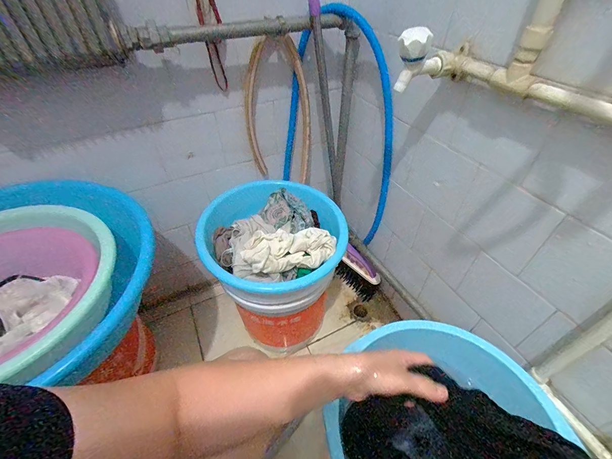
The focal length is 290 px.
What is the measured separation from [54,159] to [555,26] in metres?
0.882

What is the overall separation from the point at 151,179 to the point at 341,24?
579 millimetres

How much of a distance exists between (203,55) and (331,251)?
1.568 ft

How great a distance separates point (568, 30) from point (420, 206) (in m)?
0.404

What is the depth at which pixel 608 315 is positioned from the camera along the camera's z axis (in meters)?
0.398

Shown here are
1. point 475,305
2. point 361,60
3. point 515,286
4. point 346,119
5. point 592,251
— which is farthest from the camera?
point 346,119

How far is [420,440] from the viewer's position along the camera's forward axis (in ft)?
1.280

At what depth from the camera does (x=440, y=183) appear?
61.8 centimetres

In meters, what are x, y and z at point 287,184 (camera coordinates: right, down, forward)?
(-0.048, -0.117, 0.746)

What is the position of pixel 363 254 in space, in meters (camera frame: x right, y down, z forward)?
(0.191, 0.083, 0.964)

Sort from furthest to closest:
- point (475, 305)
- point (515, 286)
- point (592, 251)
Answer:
point (475, 305) > point (515, 286) > point (592, 251)

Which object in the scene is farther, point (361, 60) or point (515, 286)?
point (361, 60)

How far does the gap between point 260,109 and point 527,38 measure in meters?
0.547

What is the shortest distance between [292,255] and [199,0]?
50.4 centimetres

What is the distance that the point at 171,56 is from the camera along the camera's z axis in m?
0.546

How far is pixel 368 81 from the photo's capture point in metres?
0.735

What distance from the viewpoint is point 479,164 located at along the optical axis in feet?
1.712

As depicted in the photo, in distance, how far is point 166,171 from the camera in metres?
0.743

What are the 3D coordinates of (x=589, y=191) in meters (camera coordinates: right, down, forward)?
(0.379, -0.050, 0.387)

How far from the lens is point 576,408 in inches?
19.37

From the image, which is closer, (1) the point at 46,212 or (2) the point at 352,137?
(1) the point at 46,212

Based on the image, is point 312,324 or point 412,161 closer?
point 412,161

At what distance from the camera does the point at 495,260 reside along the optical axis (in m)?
0.556
